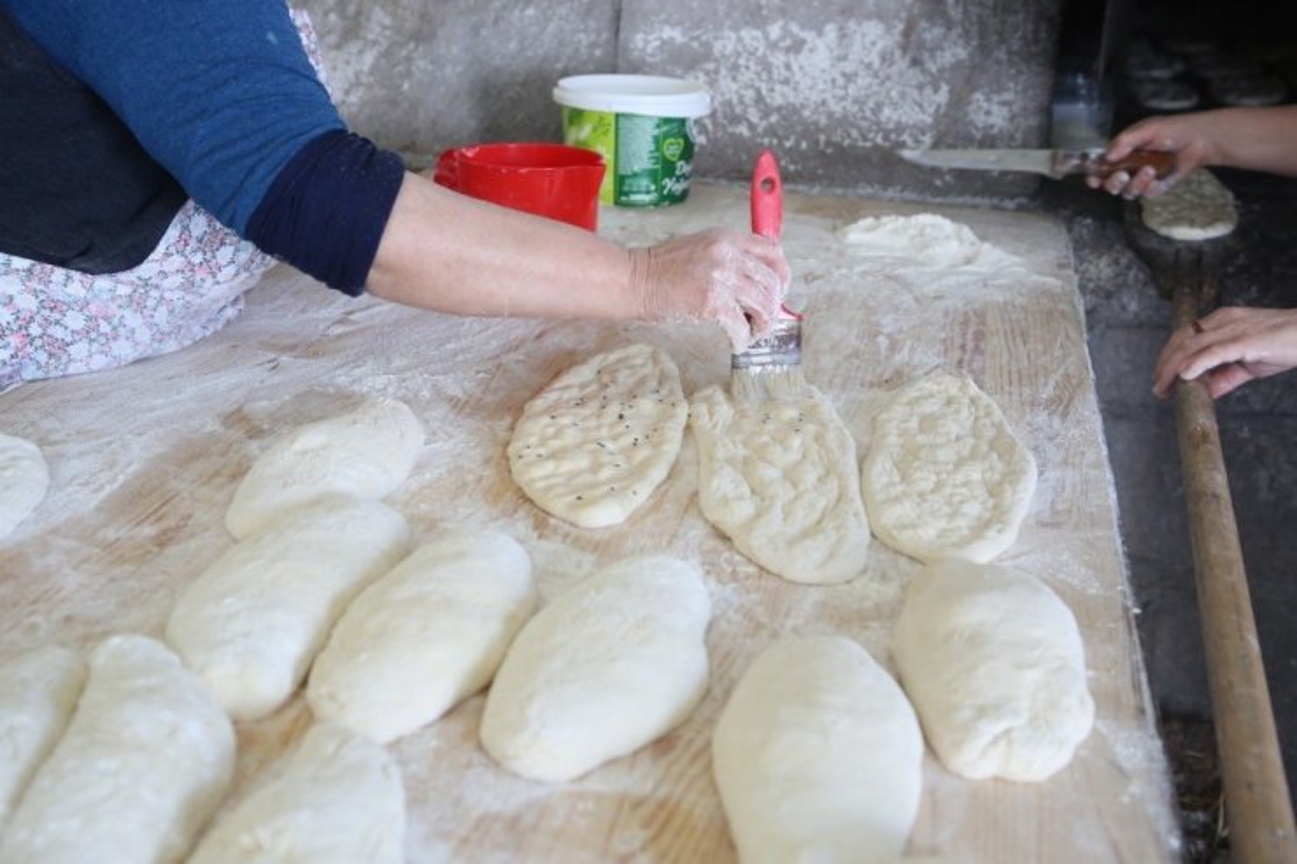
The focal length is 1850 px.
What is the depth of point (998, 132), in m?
2.229
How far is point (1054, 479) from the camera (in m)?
1.525
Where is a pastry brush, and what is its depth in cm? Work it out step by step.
Pixel: (786, 333)
Endpoints: (766, 149), (770, 398)
Apparent size = √((770 − 766)² + (398 − 149)²) = 249 px
Real size ≈ 21.9 cm
Depth = focal length × real size ÷ apparent size = 1850 × 21.9 ÷ 249 = 162.7 cm
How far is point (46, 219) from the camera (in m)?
1.574
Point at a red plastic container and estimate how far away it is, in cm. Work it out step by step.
Pixel: (528, 177)
Endpoints: (437, 163), (598, 190)
Apparent size = √((598 − 437)² + (190 − 163)²) = 163 px
Real size ≈ 17.2 cm
Depth = focal length × real size ÷ apparent size = 1850 × 17.2 ÷ 163 = 195.2 cm
